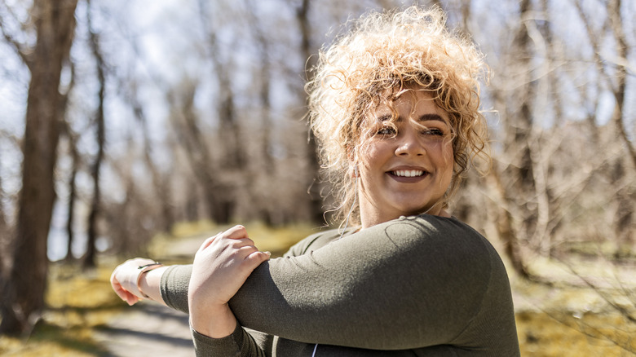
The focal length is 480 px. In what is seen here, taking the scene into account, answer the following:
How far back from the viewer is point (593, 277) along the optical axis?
15.1 ft

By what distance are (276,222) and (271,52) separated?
9522mm

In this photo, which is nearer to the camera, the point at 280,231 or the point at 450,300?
the point at 450,300

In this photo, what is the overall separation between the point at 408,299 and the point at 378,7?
21.6 ft

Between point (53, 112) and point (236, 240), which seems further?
point (53, 112)

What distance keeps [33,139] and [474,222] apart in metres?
5.99

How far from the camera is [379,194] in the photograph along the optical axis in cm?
134

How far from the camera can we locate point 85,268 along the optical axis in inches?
410

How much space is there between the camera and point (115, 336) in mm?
5980

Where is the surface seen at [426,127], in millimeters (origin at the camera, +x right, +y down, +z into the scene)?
(285, -135, 1258)

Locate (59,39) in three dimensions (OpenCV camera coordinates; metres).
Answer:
(-3.42, -1.84, 6.30)

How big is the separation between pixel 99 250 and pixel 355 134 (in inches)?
451

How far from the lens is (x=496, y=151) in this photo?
586 centimetres

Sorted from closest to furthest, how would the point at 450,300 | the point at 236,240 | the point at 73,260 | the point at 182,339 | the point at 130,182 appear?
1. the point at 450,300
2. the point at 236,240
3. the point at 182,339
4. the point at 73,260
5. the point at 130,182

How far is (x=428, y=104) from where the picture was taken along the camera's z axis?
49.9 inches

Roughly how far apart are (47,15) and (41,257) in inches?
123

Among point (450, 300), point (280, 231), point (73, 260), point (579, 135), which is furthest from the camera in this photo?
point (280, 231)

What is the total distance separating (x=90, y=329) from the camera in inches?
245

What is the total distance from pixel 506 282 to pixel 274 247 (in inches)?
488

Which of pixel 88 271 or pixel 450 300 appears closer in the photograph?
pixel 450 300

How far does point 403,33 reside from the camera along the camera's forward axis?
1.43 metres

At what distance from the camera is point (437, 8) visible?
1724 millimetres

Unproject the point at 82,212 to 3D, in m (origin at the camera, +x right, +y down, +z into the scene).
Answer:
(-5.91, 0.85, 11.96)
